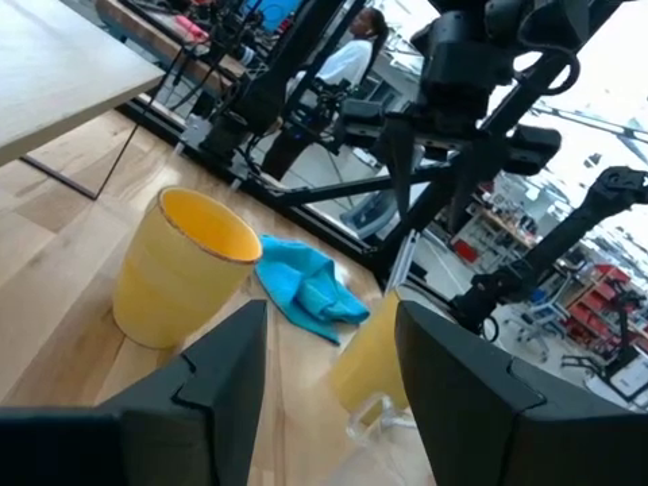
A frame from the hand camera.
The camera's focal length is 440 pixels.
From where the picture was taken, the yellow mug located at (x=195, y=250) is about twenty-nine centimetres away.
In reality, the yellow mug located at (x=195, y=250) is eight centimetres wide.
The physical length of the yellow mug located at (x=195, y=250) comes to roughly twelve centimetres.
